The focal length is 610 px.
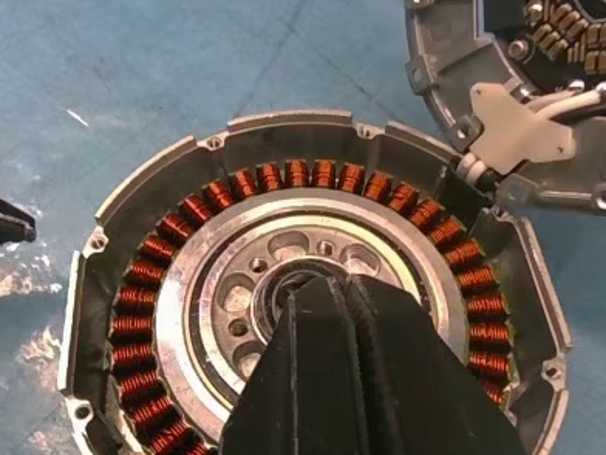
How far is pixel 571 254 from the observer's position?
0.16 metres

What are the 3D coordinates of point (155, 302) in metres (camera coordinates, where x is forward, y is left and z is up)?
(0.121, 0.029, -0.015)

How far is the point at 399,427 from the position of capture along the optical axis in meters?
0.06

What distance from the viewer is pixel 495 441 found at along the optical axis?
0.06 meters

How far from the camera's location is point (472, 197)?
5.23 inches

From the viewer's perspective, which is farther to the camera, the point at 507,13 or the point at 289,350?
the point at 507,13

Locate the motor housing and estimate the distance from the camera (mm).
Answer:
[141,321], 118 mm

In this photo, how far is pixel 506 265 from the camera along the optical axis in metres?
0.13

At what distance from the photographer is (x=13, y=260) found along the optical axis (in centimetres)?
15.7

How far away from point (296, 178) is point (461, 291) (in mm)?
43

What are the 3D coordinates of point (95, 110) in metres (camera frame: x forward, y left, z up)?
(0.186, 0.064, 0.036)

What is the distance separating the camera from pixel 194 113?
18.5cm

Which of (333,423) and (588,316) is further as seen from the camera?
(588,316)

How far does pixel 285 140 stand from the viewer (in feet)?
0.47

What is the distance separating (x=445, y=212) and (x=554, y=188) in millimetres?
24

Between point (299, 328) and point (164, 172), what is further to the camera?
point (164, 172)

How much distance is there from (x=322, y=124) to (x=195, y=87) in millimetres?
67

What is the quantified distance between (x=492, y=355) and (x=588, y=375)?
0.04 m
